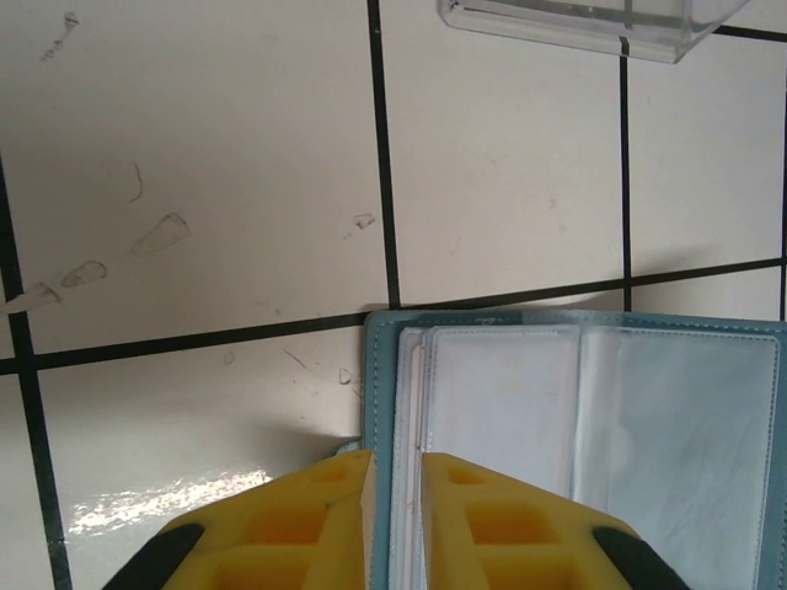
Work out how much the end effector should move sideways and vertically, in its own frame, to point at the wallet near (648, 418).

Right 0.092m / down 0.046m

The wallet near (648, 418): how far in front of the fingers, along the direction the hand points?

Roughly 0.071m

